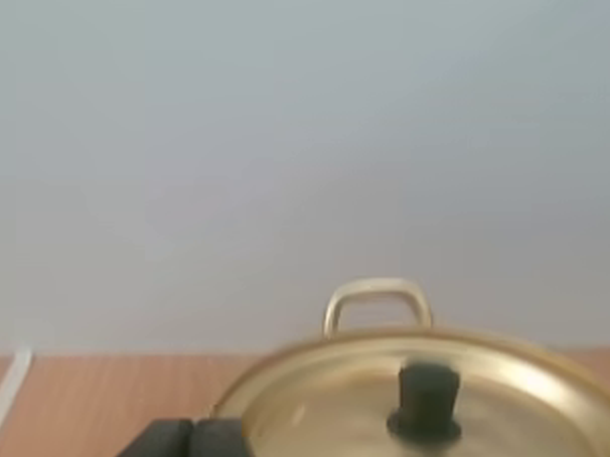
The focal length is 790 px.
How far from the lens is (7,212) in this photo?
0.468 m

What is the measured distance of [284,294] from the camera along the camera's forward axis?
0.499 meters

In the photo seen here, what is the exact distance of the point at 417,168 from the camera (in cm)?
47.3

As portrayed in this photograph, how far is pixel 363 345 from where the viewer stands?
36.0 cm

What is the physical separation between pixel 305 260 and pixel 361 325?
60 mm

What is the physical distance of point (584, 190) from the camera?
48.5 centimetres

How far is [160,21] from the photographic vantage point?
0.432m

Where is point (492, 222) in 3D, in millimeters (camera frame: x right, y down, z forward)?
(116, -3, 489)

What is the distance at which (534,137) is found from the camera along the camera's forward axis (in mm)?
471

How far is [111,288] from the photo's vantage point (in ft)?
1.610

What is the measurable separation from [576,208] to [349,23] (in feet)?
0.598

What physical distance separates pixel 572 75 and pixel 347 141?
13.5 cm

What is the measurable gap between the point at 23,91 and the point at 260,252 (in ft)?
0.547

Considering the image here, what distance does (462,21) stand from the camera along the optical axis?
443mm

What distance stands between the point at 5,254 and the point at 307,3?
0.236 metres

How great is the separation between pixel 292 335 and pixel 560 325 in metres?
0.177

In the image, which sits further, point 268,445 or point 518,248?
point 518,248

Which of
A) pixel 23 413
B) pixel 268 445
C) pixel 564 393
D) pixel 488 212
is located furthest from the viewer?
pixel 488 212

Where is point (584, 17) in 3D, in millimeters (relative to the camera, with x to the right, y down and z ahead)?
(156, -118, 446)

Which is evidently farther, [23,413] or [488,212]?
[488,212]

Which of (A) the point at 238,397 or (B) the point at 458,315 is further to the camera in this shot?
(B) the point at 458,315

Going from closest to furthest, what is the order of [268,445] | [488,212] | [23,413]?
1. [268,445]
2. [23,413]
3. [488,212]

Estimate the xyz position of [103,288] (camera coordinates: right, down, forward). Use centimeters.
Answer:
(-12.7, 3.8, 49.0)
